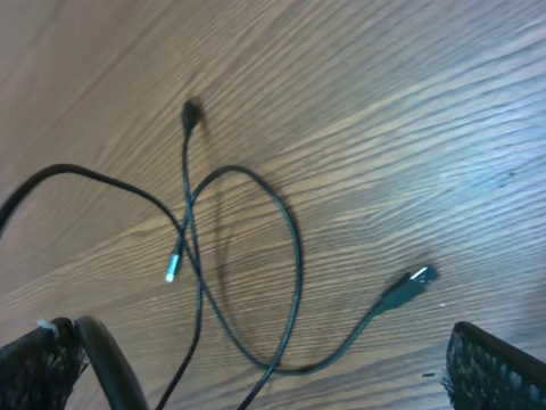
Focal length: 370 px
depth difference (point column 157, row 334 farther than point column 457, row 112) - 160 mm
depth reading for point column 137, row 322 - 409 mm
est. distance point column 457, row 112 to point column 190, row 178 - 242 mm
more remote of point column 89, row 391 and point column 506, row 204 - point column 89, row 391
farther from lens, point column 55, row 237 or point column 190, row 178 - point column 55, row 237
